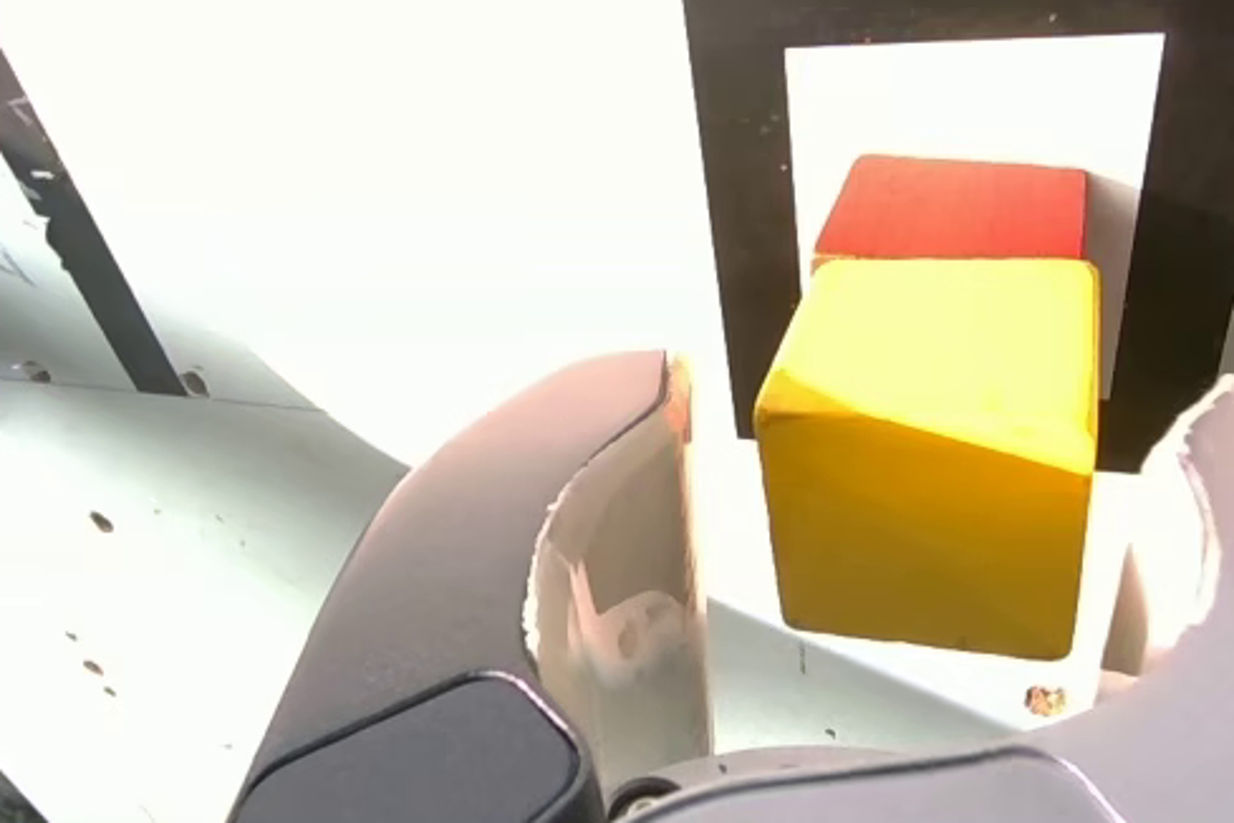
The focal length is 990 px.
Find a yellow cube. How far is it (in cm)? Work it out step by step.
Pixel: (927, 407)
Edge pixels: (763, 459), (1093, 459)
Size in pixels = 1093 − 763 = 330 px
True size ≈ 3.8 cm
Distance = focal length × true size ÷ size in pixels = 990 × 3.8 ÷ 330 = 11.4 cm
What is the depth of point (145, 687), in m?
0.428
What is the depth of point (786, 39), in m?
0.172
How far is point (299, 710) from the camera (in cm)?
7.4
